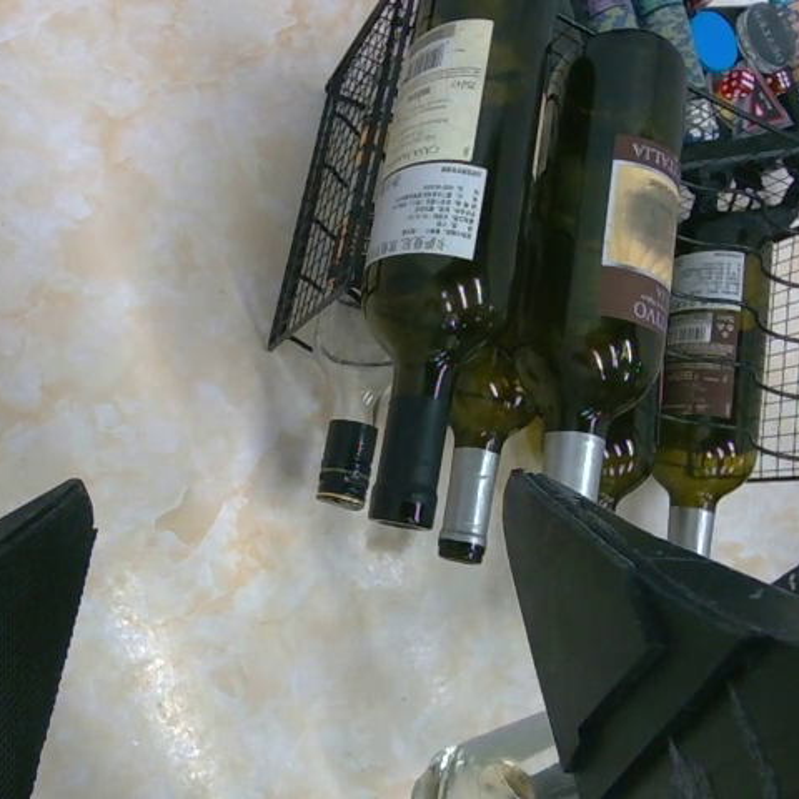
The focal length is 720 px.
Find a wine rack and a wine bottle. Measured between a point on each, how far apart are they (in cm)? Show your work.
Wine rack: pixel (768, 173), depth ≈ 60.6 cm
Wine bottle: pixel (458, 173), depth ≈ 32.4 cm
Offset across the image ≈ 33.7 cm
Depth offset = 60.6 − 32.4 = 28.2 cm
Straight-line distance = √(offset across the image² + depth offset²) = √(33.7² + 28.2²) = 43.9 cm
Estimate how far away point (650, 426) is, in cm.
47.3
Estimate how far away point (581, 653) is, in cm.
11.0
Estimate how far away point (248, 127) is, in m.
0.489
